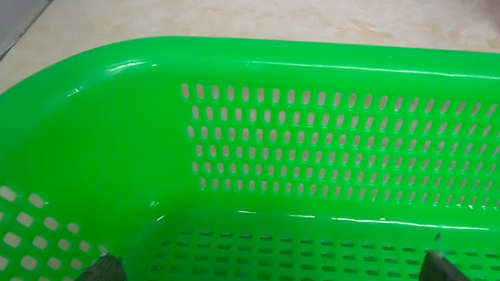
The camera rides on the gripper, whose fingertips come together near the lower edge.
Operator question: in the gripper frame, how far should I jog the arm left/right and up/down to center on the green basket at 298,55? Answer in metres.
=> The sideways and vertical offset from the gripper's axis to the green basket at 298,55 is 0.016 metres to the right and 0.040 metres up.
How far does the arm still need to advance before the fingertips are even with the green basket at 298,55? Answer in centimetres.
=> Moving straight along its axis, the tool tip reaches the level of the green basket at 298,55 after 7.4 centimetres.
